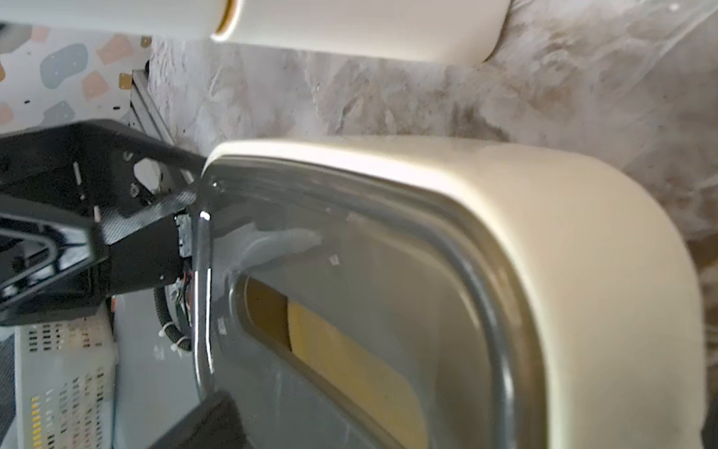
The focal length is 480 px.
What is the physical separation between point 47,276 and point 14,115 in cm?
56.0

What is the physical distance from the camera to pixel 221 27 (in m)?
0.12

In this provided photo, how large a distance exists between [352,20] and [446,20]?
1.37 inches

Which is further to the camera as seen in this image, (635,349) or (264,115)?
(264,115)

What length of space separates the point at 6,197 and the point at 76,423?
0.74 metres

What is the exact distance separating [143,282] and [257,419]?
320mm

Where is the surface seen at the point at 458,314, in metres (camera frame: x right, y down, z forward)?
(0.019, 0.015, 0.089)

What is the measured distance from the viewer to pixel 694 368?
92 mm

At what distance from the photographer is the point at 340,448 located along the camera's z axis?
0.456ft

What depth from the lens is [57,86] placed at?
26.43 inches

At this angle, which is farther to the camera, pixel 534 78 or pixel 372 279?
pixel 534 78

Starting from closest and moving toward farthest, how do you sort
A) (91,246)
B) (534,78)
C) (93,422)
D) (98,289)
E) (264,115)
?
1. (534,78)
2. (91,246)
3. (264,115)
4. (98,289)
5. (93,422)

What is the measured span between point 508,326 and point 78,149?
11.36 inches

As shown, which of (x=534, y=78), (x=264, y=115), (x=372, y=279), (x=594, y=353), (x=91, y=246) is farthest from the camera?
(x=264, y=115)

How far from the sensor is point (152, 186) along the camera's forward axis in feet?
1.11

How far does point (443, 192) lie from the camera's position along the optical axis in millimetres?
95

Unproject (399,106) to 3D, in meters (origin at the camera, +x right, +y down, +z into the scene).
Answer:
(0.019, -0.051, 0.218)

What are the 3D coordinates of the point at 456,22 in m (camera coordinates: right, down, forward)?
(0.032, -0.063, 0.149)

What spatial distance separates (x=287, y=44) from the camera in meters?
0.13

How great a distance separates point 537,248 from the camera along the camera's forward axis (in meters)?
0.08

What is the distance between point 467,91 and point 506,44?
0.082 feet

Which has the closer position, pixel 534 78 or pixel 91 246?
pixel 534 78

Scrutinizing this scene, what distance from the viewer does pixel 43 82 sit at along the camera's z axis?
2.176ft
